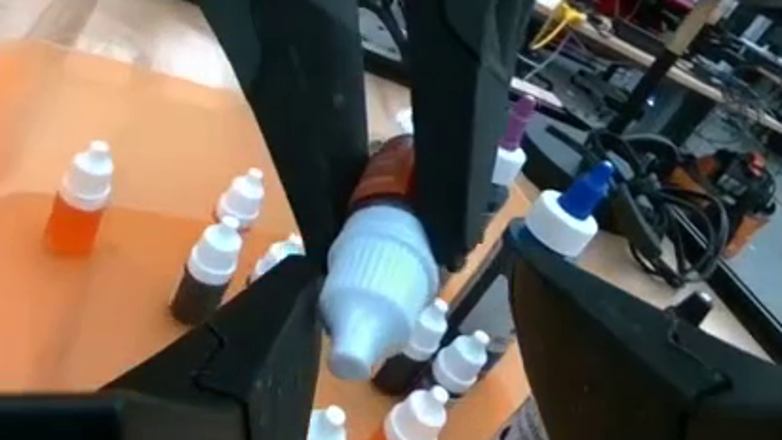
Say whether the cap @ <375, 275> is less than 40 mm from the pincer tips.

yep

